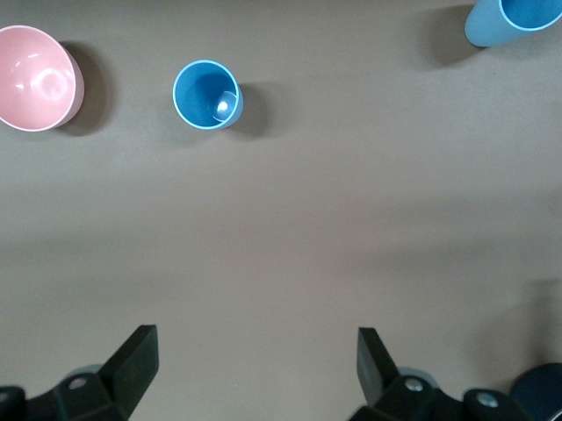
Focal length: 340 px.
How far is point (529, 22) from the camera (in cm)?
43.2
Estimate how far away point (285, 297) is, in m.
0.557
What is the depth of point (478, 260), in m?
0.531
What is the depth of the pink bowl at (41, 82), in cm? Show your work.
Actual size ≈ 13.1 cm
Edge pixels: (42, 32), (42, 130)
Apparent size = 130 − 32 = 98 px
Depth = focal length × actual size ÷ apparent size = 340 × 13.1 ÷ 98 = 45.4 cm
